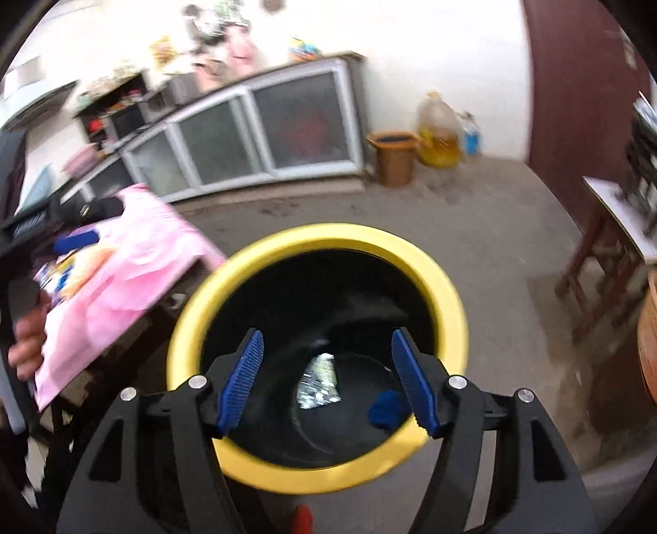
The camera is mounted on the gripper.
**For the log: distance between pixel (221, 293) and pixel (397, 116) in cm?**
It comes to 165.8 cm.

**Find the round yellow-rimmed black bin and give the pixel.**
(448, 296)

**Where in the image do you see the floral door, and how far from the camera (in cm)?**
I can't spot any floral door.

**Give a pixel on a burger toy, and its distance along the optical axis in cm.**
I can't spot any burger toy.

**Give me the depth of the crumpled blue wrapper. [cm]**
About 32.5 cm.

